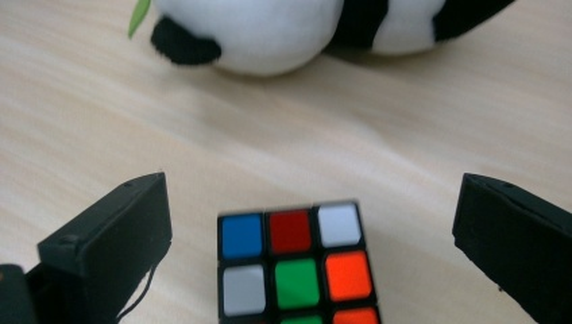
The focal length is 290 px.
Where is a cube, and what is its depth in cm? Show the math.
Position in the image: (297, 277)
Edge pixels: (219, 264), (369, 262)
Apparent size = sqrt((369 - 219)^2 + (264 - 262)^2) = 150 px
Actual size: about 5.5 cm
Distance from the camera = focal length * actual size / apparent size = 290 * 5.5 / 150 = 10.6 cm
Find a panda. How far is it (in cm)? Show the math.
Position in the image: (256, 37)
Edge pixels: (151, 37), (452, 37)
Apparent size = 452 - 151 = 301 px
Actual size: about 17.4 cm
Distance from the camera = focal length * actual size / apparent size = 290 * 17.4 / 301 = 16.8 cm
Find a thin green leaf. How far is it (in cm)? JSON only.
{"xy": [135, 16], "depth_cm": 18.5}
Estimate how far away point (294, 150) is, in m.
0.19
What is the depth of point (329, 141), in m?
0.19
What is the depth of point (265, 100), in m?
0.20
